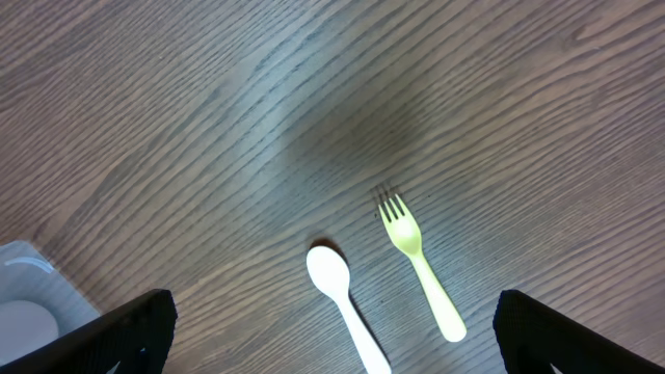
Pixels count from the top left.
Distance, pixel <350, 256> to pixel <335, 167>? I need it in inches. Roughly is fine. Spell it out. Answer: three inches
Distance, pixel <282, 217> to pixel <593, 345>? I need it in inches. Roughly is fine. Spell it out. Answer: nine inches
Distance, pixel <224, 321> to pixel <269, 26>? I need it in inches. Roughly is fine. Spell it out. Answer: ten inches
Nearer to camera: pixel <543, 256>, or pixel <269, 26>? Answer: pixel <269, 26>
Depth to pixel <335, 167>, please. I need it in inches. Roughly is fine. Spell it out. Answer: eleven inches
